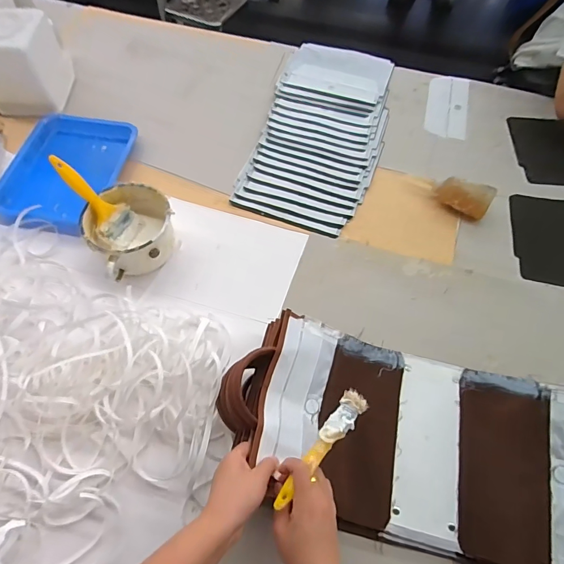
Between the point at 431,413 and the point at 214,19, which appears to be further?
the point at 214,19

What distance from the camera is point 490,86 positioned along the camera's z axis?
3.299 feet

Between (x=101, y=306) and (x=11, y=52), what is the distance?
1.895ft

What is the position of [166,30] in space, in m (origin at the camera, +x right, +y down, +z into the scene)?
(-0.331, -0.723, 1.125)

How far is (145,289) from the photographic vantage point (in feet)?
2.286

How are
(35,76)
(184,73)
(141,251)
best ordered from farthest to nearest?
1. (184,73)
2. (35,76)
3. (141,251)

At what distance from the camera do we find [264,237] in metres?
0.777

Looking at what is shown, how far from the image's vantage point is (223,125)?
3.022 ft

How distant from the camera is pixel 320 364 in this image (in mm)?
585

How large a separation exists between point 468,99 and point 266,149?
0.535m

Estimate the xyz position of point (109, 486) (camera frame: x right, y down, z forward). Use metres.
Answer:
(-0.234, 0.276, 0.529)

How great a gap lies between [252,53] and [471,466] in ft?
3.510

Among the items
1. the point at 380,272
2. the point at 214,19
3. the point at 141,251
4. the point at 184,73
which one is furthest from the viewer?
the point at 214,19

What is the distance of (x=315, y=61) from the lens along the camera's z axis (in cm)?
103.6

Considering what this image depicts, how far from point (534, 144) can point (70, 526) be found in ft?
3.842

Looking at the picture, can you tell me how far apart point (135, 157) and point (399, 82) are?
688 mm

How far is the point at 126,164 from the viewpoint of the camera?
0.830m

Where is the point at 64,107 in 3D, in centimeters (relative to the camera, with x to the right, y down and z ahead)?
(-52.5, -42.0, 94.4)

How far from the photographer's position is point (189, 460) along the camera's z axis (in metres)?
0.524

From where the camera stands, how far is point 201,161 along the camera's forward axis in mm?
861

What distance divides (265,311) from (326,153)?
40.9cm

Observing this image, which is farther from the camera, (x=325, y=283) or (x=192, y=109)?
(x=192, y=109)

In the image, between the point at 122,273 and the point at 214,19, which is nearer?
the point at 122,273
